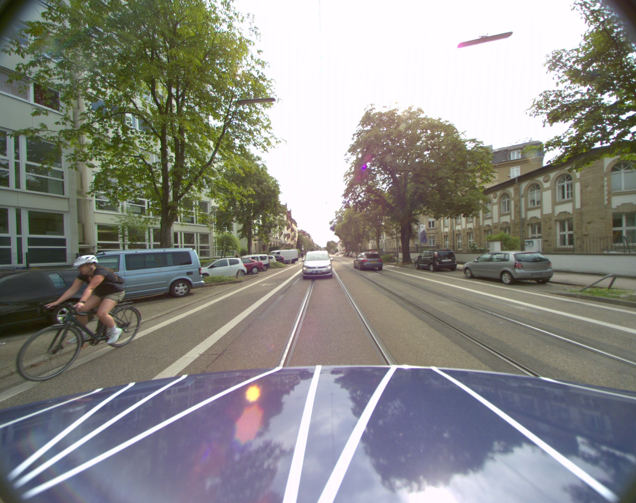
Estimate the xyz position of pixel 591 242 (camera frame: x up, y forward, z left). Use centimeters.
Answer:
(83, 1557, -1899)

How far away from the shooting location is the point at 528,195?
67.2 feet

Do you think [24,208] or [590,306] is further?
[24,208]

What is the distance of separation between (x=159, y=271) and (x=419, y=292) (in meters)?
9.92

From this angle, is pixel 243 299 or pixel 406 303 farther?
pixel 243 299

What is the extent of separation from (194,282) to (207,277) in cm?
519

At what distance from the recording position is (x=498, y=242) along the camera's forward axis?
16.4 metres

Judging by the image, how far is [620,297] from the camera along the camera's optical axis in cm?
682

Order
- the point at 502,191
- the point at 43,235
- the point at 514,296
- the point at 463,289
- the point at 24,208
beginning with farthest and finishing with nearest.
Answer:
1. the point at 502,191
2. the point at 43,235
3. the point at 24,208
4. the point at 463,289
5. the point at 514,296

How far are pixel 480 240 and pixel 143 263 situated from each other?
31.7 metres

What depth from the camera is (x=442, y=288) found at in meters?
9.46

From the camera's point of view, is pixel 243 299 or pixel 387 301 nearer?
pixel 387 301

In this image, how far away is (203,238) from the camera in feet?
88.8

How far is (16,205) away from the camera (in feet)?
35.6

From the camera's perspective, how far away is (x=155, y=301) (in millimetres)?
8933

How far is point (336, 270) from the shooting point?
19.9 meters

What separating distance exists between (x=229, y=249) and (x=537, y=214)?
33.2m

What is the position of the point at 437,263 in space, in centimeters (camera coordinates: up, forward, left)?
(-67, 1571, -829)

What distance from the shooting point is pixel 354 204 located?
1095 inches

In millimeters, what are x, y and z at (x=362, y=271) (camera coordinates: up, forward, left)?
(-1347, 17454, -3348)

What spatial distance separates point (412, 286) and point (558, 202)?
58.7 ft

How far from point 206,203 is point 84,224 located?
11589 mm

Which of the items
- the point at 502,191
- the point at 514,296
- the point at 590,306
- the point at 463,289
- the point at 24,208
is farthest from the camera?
the point at 502,191
